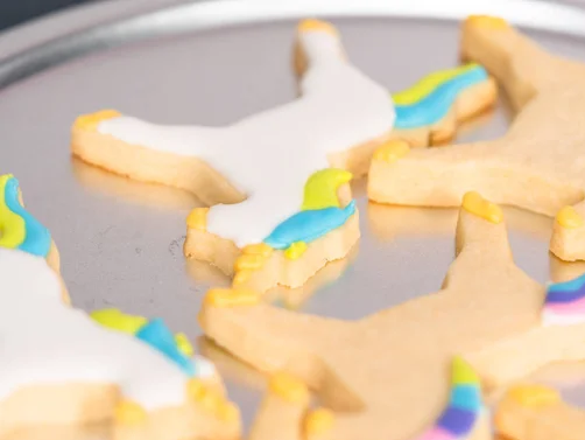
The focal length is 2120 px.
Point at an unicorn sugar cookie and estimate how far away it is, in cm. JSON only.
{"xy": [282, 160], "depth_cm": 46.0}
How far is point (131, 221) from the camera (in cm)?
46.0
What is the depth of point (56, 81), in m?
0.511
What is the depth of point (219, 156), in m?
0.463
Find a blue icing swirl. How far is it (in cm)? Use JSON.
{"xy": [309, 225], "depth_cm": 43.8}
